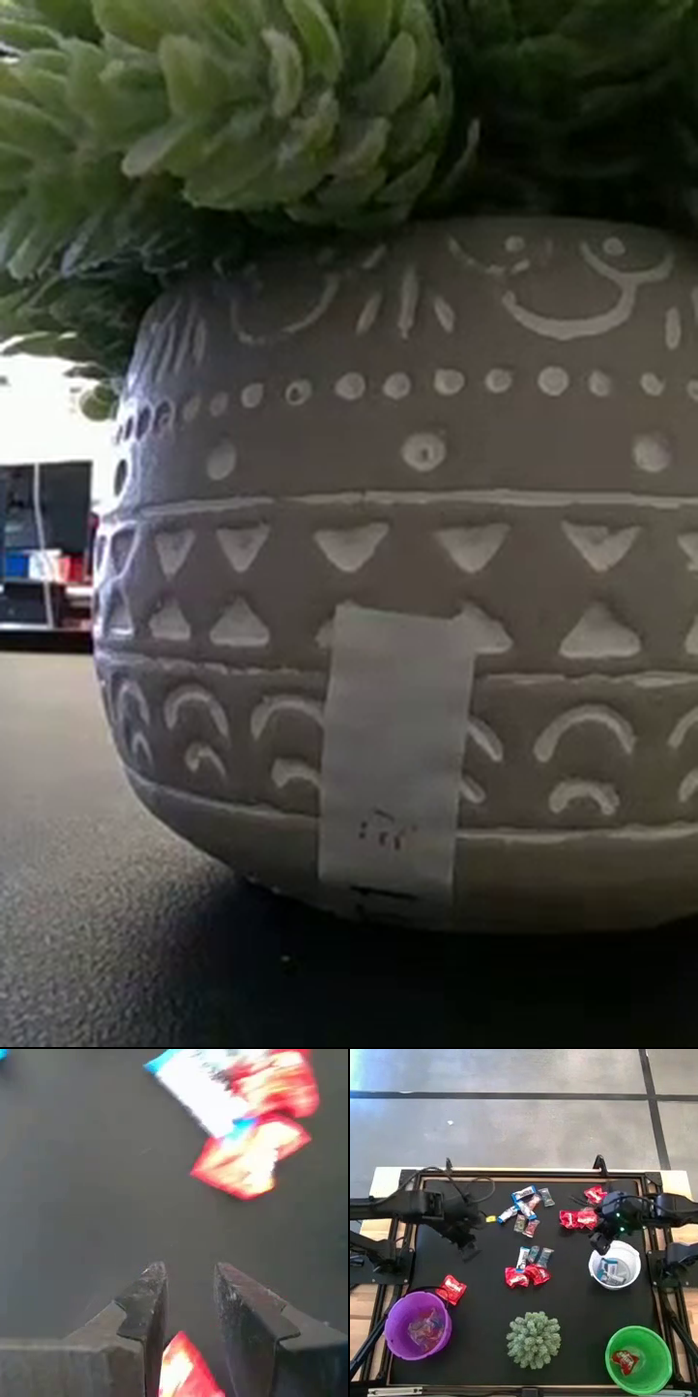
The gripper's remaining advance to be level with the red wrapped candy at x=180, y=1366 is 112 mm.
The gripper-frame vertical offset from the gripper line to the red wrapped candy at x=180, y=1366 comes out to 148 mm down.
